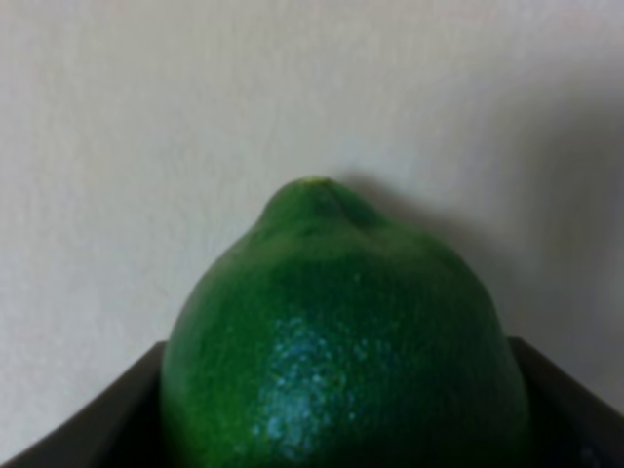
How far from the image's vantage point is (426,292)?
0.08 metres

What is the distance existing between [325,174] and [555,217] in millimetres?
47

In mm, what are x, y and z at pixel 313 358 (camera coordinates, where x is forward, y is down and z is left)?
(72, 16, 0)

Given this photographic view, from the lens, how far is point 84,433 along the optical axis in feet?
0.25

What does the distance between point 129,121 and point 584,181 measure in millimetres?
91

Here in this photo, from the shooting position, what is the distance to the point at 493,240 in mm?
121

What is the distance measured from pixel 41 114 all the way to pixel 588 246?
111 millimetres

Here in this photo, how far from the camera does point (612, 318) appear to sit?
0.12 meters

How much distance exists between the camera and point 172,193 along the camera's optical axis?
0.12 meters

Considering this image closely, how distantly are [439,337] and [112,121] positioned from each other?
77 millimetres

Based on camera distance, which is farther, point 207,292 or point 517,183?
point 517,183

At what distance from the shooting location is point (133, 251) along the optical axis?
11.9 centimetres

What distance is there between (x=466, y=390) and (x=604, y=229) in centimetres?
6.4

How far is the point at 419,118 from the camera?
0.12 meters

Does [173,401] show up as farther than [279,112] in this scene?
No

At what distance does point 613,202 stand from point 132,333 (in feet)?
0.33

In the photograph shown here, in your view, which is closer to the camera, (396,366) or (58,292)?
(396,366)

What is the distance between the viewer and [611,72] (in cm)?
11.7

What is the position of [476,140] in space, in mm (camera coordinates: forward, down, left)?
(118, -18, -33)

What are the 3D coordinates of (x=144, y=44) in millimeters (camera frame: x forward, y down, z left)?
(114, -36, 32)

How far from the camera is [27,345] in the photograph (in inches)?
4.77
